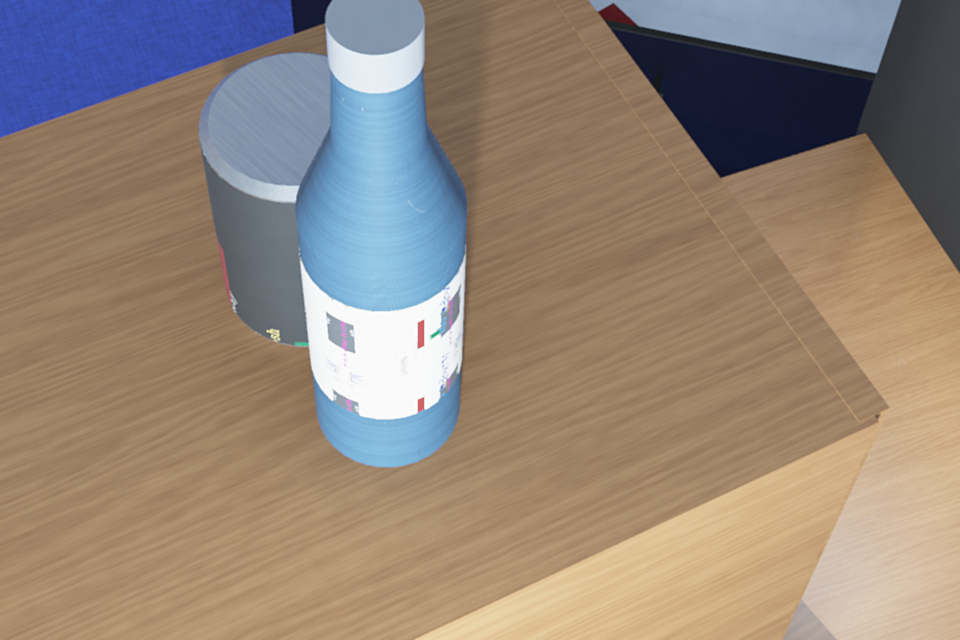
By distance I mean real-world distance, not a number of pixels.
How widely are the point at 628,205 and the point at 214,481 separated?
8.90 inches

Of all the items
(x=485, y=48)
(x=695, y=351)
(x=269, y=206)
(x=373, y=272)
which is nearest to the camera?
(x=373, y=272)

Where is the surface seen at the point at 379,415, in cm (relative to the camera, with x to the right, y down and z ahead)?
(-3.9, 3.7, 65.0)

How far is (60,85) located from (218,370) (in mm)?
1810

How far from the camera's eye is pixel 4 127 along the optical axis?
236.8cm

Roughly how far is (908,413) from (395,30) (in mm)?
946

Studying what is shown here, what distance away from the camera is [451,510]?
2.215 feet

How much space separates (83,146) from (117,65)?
1.725 metres

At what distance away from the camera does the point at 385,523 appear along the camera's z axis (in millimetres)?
671

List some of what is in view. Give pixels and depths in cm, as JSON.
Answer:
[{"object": "bottle", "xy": [382, 246], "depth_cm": 56.3}]

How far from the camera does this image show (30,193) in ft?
2.480

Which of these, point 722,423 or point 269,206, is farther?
point 722,423

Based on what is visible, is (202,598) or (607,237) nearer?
(202,598)

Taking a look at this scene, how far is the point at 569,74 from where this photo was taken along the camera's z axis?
80.4 cm

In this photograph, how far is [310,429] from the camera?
694mm

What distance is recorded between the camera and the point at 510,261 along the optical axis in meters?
0.743

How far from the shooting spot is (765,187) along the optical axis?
1.483m

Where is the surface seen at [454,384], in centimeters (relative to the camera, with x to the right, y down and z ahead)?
(-1.0, 2.5, 66.4)
